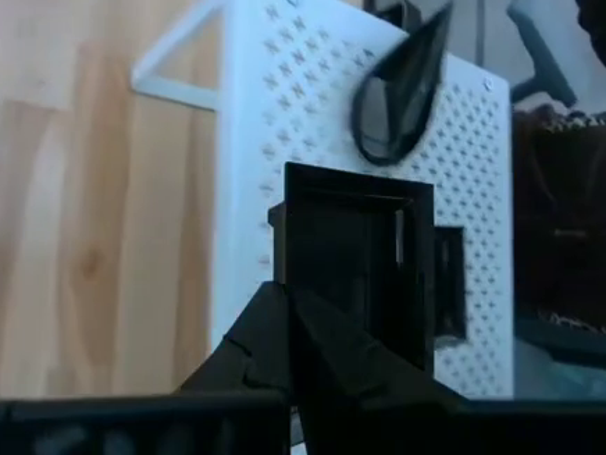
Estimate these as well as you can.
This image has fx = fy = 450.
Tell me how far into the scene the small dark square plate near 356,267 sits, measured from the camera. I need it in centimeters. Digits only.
14.0

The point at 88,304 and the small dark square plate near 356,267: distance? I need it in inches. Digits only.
8.6

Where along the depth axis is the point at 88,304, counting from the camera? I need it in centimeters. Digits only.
28.5

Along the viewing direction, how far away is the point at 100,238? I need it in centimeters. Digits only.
29.2

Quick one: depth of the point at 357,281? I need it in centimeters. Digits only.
14.0

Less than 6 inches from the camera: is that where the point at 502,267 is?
No.

